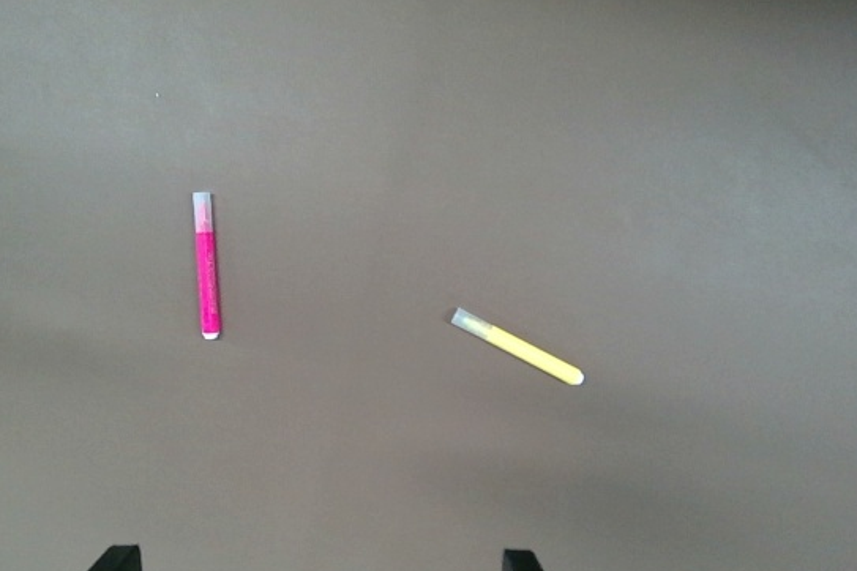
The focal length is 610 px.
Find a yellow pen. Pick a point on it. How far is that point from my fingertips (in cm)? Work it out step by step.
Where the fingertips would meet: at (330, 563), depth ≈ 16.4 cm
Yellow pen: at (472, 324), depth ≈ 55.5 cm
Forward = object depth - fingertip depth = 55.5 - 16.4 = 39.1 cm
Right of the fingertips ≈ 10.4 cm
Down from the fingertips ≈ -7.6 cm
Distance = sqrt(forward^2 + right^2 + down^2) = sqrt(39.1^2 + 10.4^2 + (-7.6)^2) = 41.2 cm
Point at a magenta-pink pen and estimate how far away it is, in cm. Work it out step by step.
Position in the image: (202, 197)
Edge pixels: (201, 192), (211, 337)
Span in pixels = sqrt((211 - 201)^2 + (337 - 192)^2) = 145 px
Real span ≈ 13.0 cm
Depth = focal length * real span / span in pixels = 610 * 13.0 / 145 = 54.7 cm
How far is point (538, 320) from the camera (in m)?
0.556
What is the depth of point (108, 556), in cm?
13.9
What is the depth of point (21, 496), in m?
0.613
